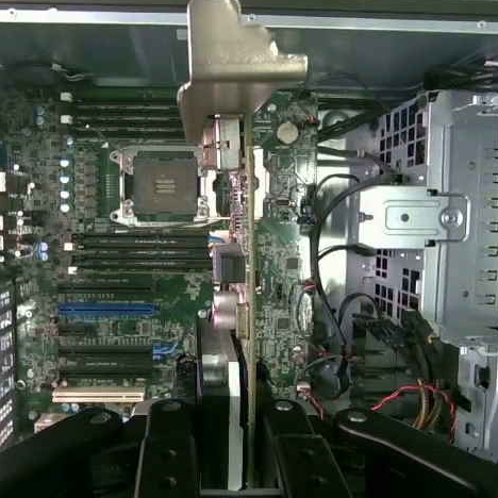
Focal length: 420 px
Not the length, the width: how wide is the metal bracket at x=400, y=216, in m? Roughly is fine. 0.05 m, roughly.
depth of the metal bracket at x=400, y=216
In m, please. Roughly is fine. About 0.32 m from the camera.
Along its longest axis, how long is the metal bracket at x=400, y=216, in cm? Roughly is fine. That's around 8 cm.
